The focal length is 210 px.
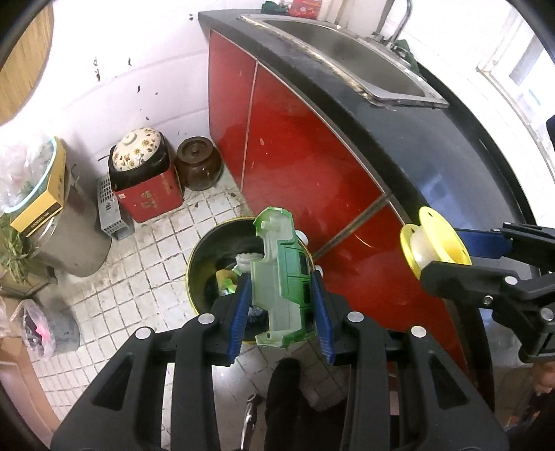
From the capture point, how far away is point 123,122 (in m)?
0.658

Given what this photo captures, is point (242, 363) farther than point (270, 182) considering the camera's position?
Yes

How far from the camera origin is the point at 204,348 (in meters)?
0.063

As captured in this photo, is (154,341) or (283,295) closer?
(154,341)

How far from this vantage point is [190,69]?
667 mm

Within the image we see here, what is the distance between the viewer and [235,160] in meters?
0.814

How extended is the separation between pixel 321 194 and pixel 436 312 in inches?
11.80

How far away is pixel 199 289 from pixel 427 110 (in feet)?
2.235

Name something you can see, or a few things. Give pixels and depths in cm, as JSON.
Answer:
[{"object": "green toy car", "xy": [281, 278], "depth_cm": 11.6}]

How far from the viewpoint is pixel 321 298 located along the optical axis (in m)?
0.094

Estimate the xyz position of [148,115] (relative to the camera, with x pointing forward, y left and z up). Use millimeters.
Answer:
(722, 563, 484)

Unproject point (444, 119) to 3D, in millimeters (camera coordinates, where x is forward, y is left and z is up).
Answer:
(310, -358, 226)

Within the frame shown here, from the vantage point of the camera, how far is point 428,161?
0.224 m

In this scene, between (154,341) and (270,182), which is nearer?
(154,341)

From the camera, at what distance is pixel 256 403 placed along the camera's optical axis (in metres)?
0.642

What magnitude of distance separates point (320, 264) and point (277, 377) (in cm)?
51.5

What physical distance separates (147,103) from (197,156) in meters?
0.351

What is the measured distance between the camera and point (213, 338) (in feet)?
0.232
